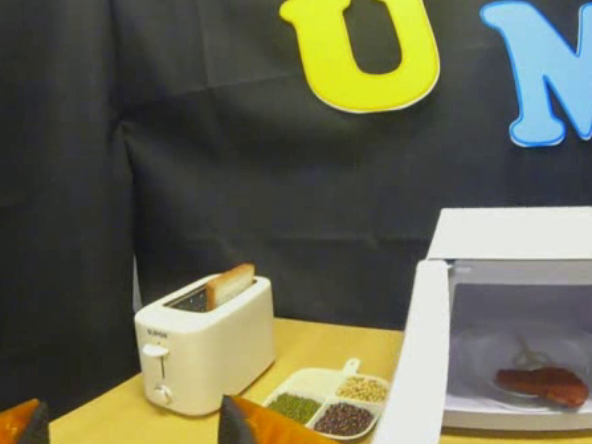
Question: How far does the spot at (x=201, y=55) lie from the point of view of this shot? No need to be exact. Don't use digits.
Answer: eight hundred eighty-one millimetres

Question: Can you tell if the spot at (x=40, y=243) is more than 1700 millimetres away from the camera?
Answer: no

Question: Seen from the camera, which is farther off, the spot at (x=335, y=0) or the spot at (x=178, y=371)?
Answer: the spot at (x=335, y=0)

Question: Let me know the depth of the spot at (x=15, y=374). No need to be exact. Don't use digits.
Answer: six hundred seventy-three millimetres

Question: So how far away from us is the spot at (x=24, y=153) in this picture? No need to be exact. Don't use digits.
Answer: seven hundred ten millimetres

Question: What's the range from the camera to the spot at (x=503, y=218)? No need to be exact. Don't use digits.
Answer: five hundred forty-eight millimetres

